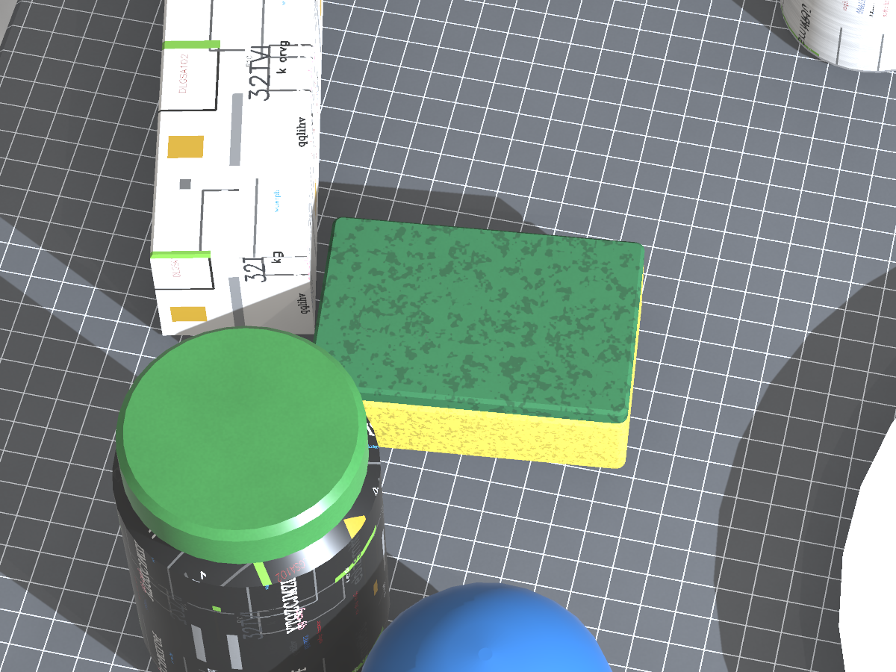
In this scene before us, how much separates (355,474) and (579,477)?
12.2cm

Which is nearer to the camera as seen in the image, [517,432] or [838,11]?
[517,432]

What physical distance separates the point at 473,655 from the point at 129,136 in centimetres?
23.8

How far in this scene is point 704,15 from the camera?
100.2cm

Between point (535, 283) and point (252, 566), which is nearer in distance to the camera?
point (252, 566)

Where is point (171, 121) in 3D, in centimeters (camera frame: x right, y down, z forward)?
(-7.7, -6.0, 93.4)

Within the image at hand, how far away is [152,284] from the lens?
0.953 metres

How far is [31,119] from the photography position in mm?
986

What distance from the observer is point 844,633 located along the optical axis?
0.862 meters

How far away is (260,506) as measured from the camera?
2.632 ft

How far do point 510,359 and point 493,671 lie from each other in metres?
0.117

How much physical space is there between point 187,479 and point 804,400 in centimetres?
20.3

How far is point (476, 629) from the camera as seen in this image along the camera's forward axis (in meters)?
0.818

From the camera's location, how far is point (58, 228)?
0.965 metres

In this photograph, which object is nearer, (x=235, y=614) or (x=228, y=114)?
(x=235, y=614)

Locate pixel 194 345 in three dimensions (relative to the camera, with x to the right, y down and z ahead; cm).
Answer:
(-6.2, 0.2, 82.7)

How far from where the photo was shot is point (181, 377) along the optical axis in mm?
822
